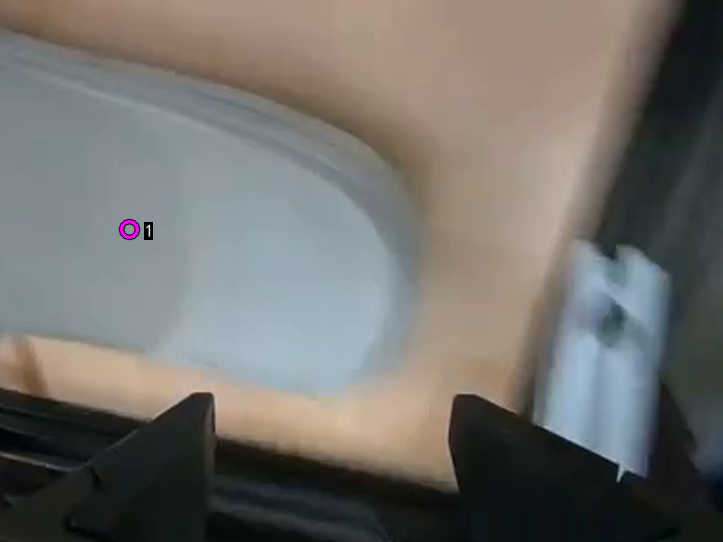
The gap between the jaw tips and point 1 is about 9 centimetres.
